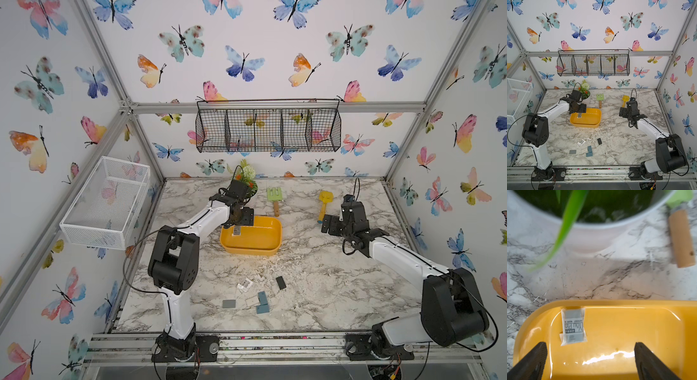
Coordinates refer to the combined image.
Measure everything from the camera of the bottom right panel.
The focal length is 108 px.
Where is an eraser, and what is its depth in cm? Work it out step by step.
Position in the image: (573, 326)
Opposite edges: (562, 327), (583, 325)
Size in pixels = √((583 - 562)² + (327 - 325)²) = 21 px
Real size ≈ 3.1 cm
Depth = focal length · real size / size in pixels = 108 · 3.1 / 21 = 15.9 cm
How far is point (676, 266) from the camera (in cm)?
17.9
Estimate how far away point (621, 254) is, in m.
0.174
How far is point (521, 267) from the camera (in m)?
0.165
